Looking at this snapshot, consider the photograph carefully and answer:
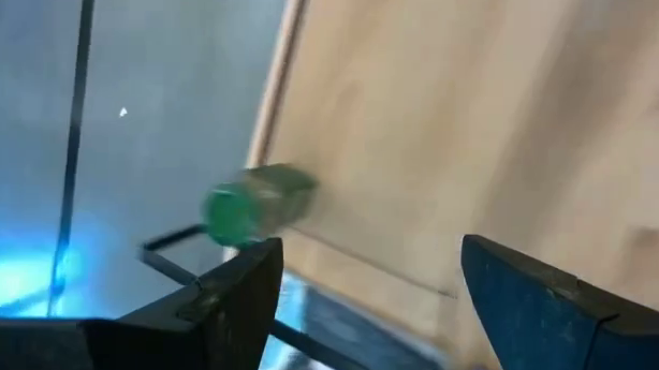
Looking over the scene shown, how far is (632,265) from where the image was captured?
0.275 metres

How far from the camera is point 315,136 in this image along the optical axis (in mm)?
312

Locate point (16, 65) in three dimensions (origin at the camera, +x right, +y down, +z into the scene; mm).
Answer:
(-1536, -584, 1734)

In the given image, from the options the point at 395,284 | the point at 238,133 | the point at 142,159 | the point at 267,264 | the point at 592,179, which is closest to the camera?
the point at 267,264

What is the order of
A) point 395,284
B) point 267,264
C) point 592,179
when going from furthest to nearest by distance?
point 395,284 → point 592,179 → point 267,264

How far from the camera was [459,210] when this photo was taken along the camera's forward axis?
0.277m

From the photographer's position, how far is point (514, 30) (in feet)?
0.807

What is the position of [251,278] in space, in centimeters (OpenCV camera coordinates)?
(-1.7, 2.1, 7.8)

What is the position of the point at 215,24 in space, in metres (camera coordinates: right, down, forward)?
(-0.425, -0.598, 1.302)

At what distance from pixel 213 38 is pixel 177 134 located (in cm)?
40.8

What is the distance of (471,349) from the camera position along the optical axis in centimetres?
33.2

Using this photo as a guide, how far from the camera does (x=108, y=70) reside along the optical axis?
1524 mm

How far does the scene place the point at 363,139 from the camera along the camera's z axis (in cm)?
29.6

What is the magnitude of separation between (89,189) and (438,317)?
6.016 ft

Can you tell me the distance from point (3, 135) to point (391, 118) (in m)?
2.370

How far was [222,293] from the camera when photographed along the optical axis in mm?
67

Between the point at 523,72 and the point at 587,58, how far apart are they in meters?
0.067

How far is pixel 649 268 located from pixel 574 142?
0.119 m

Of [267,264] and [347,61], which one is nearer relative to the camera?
[267,264]

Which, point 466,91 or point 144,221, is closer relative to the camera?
point 466,91

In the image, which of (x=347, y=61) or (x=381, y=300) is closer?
(x=347, y=61)

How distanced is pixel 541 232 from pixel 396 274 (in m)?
0.131

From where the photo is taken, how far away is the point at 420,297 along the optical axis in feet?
1.124
